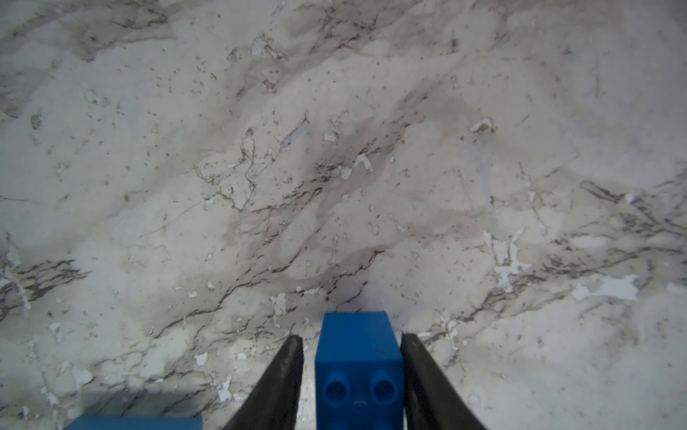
* **the surface at x=76, y=384 depth from viewpoint:** 12 centimeters
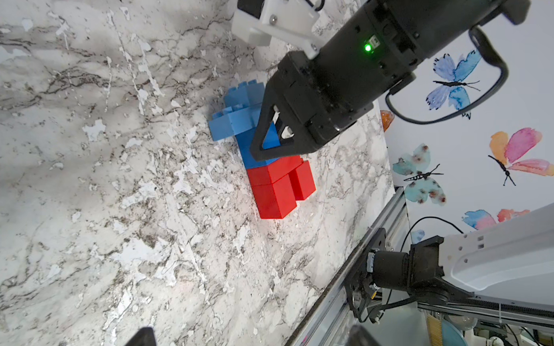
* **the surface at x=218, y=221 depth from viewpoint:** 26 centimeters
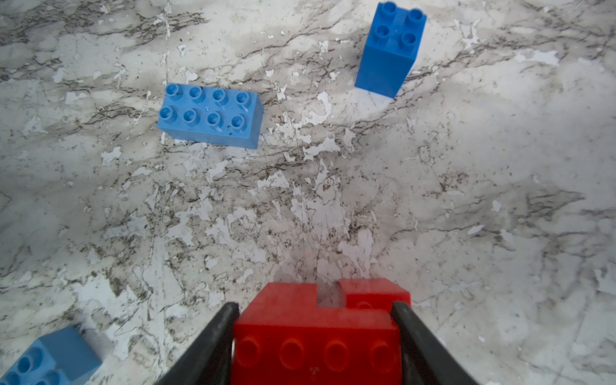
* **the surface at x=272, y=95 depth from viewpoint:** 17 centimeters
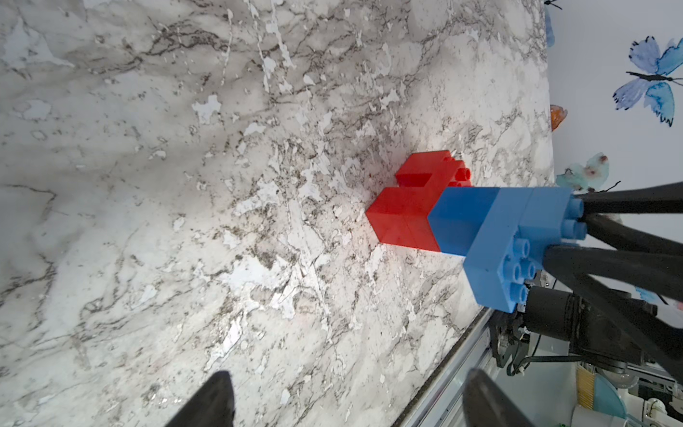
* **the surface at x=574, y=395 depth from viewpoint:** 79 centimeters
